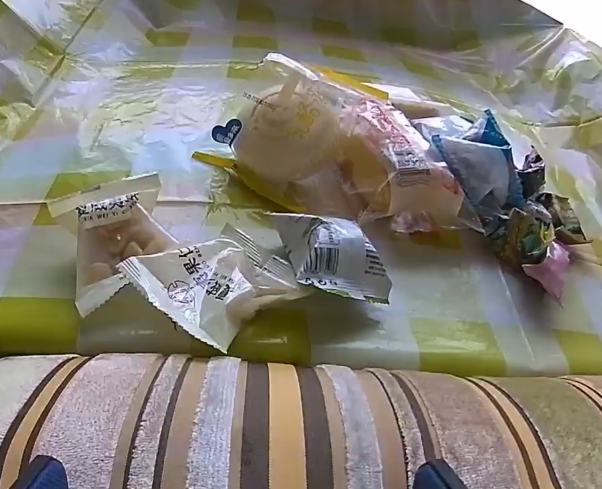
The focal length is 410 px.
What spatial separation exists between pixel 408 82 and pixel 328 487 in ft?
1.566

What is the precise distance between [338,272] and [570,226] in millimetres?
243

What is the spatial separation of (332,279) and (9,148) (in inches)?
11.09

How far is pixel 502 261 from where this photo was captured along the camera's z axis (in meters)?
0.268

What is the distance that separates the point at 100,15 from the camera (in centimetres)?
43.2

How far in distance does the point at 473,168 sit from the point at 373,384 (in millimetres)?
175

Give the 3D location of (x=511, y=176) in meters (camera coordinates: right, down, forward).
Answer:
(0.150, -0.056, 0.267)

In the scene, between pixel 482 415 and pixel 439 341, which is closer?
pixel 482 415

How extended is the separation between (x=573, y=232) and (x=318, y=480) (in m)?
0.316

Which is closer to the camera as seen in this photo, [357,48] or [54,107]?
[54,107]

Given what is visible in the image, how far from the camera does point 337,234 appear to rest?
0.200 metres

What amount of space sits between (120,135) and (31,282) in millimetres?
151

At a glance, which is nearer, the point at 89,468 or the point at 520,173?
the point at 89,468

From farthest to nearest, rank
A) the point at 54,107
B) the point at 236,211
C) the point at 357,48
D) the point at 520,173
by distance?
the point at 357,48 > the point at 54,107 > the point at 520,173 > the point at 236,211

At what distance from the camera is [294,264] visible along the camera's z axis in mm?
214

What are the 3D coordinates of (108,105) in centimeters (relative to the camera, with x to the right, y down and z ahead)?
(-16.5, -13.6, 33.3)

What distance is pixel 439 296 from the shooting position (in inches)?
9.15

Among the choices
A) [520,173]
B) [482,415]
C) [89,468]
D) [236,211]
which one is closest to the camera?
[89,468]

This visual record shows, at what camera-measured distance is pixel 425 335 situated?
0.210 meters

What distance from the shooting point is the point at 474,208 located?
0.848 feet

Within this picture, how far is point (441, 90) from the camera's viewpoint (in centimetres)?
48.3

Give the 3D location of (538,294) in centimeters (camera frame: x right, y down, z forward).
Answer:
(16.8, 2.5, 25.5)

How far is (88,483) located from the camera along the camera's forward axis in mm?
89
